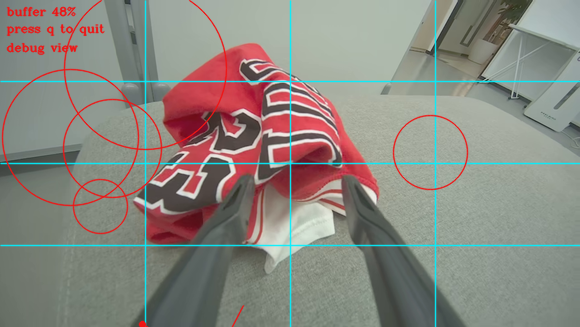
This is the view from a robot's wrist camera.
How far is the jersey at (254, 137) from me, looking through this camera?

14.0 centimetres.

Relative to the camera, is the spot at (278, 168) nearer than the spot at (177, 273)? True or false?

False.

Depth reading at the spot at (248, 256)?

16.6 centimetres.

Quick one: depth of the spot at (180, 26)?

50.8 centimetres.

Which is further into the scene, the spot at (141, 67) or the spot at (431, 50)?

The spot at (431, 50).

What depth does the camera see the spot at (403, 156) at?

30.0 centimetres.

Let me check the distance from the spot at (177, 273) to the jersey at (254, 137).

9.2 centimetres.

